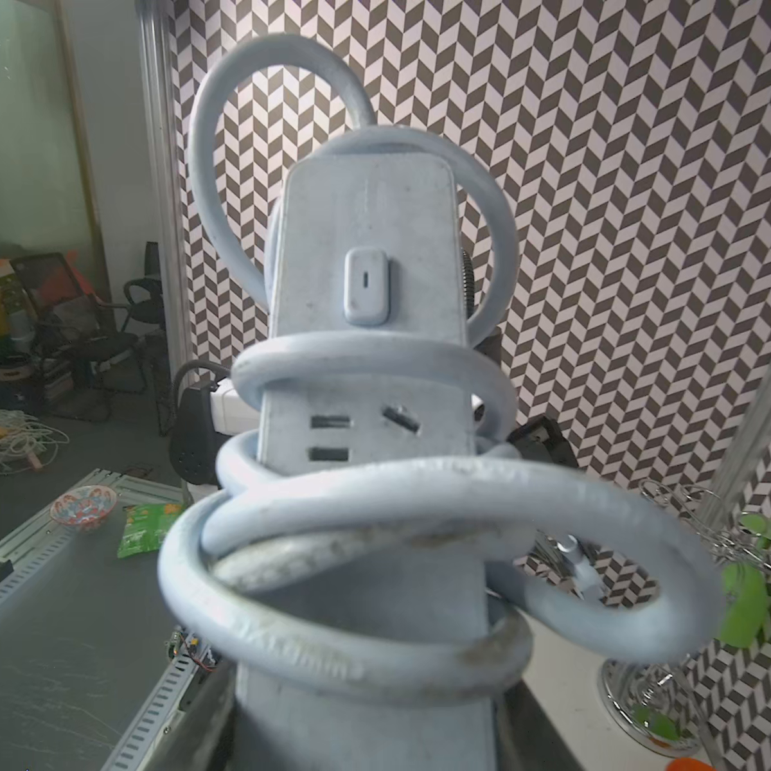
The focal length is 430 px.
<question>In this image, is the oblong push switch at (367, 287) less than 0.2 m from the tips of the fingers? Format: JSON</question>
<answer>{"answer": true}</answer>
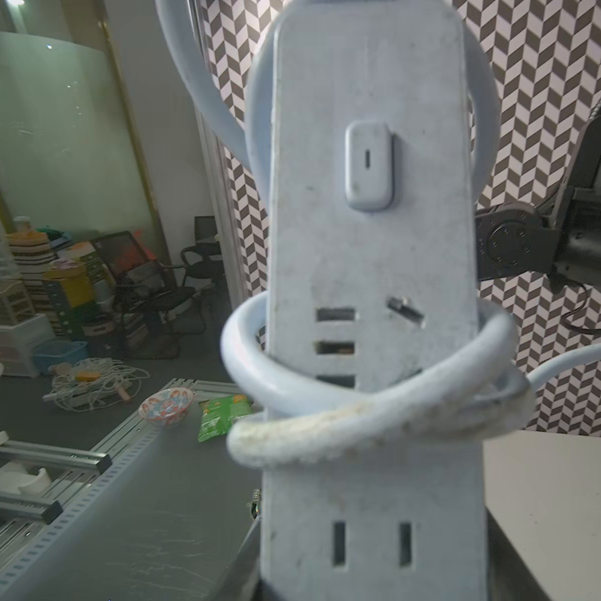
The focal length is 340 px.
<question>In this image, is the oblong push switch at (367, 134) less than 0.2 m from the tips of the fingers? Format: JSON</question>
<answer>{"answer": true}</answer>
